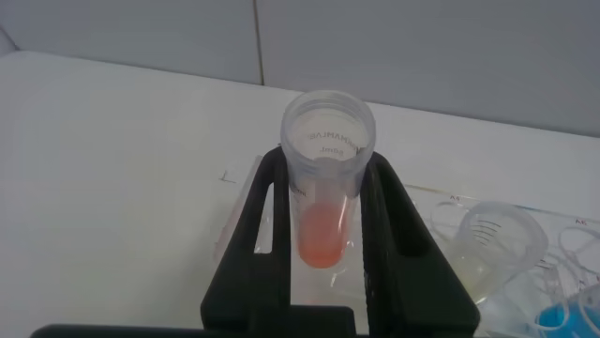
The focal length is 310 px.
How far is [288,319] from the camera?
0.06 meters

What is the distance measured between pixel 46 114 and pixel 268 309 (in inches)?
17.01

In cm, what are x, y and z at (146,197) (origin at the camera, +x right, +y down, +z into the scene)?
(-14.2, 2.4, 28.5)

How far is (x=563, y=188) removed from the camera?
11.46 inches

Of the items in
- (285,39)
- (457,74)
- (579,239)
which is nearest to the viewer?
(579,239)

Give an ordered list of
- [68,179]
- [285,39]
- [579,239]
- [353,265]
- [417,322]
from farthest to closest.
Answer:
[285,39] > [68,179] > [579,239] > [353,265] > [417,322]

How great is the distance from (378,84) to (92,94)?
36.4 centimetres

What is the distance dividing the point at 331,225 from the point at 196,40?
344mm

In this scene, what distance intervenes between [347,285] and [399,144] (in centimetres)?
17.1

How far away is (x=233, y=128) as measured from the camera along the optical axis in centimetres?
34.8

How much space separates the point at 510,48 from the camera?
0.976 ft

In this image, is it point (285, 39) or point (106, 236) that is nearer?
point (106, 236)

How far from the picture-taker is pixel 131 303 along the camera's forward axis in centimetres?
22.4

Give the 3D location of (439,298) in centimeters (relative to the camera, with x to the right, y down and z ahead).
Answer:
(3.2, 2.9, 6.9)

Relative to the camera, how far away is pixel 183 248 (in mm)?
253

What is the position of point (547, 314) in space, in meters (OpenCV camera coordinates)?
(0.165, 0.093, 0.199)

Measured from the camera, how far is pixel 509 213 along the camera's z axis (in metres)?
0.27

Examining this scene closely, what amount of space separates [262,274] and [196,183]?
23.8cm

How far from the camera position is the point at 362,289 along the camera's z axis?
0.745 feet

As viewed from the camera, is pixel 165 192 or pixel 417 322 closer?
pixel 417 322

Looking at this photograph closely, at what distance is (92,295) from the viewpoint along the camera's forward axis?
0.746 feet

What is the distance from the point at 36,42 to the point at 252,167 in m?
0.42

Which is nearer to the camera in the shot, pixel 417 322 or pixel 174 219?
pixel 417 322
